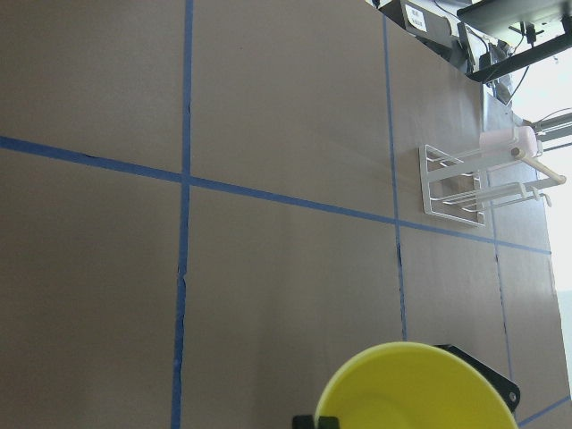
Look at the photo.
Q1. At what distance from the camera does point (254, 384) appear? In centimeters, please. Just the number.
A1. 45.8

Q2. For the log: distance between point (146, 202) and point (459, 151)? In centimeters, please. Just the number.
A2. 73.2

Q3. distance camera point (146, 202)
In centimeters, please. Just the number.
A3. 40.8

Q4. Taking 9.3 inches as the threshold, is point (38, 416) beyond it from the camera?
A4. yes

